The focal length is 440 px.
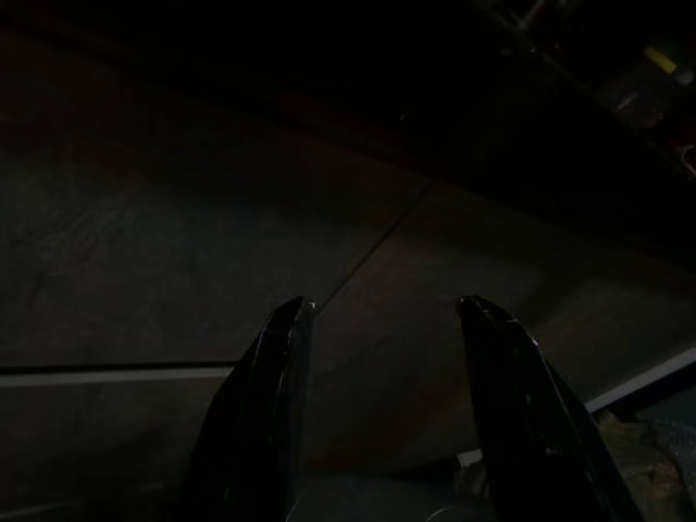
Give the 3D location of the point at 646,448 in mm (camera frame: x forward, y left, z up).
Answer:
(985, -656, -431)

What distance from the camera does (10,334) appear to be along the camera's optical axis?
0.189 m

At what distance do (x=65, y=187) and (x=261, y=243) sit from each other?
0.079 m

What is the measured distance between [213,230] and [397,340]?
0.200m

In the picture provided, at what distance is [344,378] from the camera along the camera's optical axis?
0.366 meters

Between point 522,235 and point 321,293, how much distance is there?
135 millimetres

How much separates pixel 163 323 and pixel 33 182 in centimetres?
10.1

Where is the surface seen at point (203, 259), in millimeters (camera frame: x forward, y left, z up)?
(196, 66, -1)

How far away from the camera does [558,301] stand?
406mm

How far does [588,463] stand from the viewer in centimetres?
6.2

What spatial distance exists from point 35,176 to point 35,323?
0.083 m

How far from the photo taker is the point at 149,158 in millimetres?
147

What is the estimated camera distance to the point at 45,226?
0.507ft

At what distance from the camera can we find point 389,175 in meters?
0.196

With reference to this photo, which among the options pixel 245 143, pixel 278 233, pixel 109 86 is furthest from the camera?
pixel 278 233

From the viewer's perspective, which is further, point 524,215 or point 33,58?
point 524,215

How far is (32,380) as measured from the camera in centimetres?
22.0

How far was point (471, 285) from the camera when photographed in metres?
0.314

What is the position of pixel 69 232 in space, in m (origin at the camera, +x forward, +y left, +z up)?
(0.160, 0.103, 0.009)

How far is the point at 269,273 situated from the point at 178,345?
0.070m

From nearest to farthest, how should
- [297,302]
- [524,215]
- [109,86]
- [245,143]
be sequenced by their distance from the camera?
[297,302], [109,86], [245,143], [524,215]

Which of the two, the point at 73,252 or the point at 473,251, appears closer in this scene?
the point at 73,252
